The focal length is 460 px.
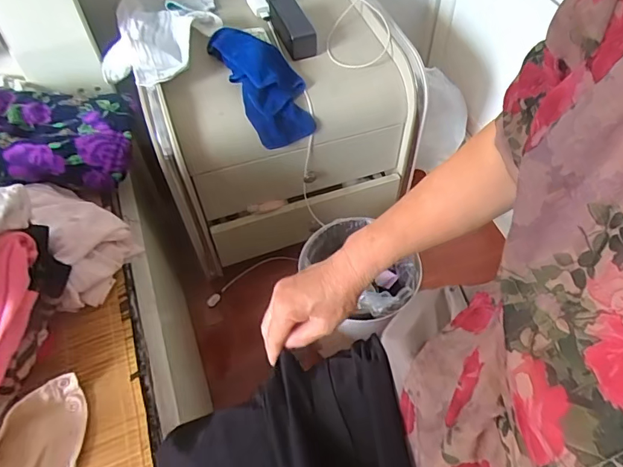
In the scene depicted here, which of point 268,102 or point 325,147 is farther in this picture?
point 325,147

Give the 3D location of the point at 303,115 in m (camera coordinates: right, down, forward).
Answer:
(-0.009, -0.205, 0.792)

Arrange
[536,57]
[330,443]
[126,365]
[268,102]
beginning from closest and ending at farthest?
[536,57] < [330,443] < [126,365] < [268,102]

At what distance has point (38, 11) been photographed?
30.36 inches

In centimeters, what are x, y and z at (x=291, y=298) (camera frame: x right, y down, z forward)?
(-1.6, 6.0, 45.4)

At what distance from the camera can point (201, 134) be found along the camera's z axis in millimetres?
788

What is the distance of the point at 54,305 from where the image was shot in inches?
23.29

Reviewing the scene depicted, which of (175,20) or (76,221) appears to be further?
(175,20)

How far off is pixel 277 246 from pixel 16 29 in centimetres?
58.0

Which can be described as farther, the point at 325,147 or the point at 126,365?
the point at 325,147

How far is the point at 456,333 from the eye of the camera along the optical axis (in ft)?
1.314

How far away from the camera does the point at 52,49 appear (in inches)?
32.34

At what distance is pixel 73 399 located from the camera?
560mm

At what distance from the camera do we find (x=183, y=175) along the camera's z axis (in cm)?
81.1

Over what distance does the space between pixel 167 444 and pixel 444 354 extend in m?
0.268

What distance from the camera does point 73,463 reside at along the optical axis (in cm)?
52.6

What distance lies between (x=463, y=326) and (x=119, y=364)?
407 millimetres

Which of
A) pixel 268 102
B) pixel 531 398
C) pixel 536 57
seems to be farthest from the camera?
pixel 268 102

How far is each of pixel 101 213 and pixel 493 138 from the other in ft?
1.691

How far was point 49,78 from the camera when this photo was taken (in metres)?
0.865

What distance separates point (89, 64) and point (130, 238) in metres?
0.379

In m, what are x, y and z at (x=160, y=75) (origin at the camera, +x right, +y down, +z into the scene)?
(-0.241, -0.263, 0.784)

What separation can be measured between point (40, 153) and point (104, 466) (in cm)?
41.5
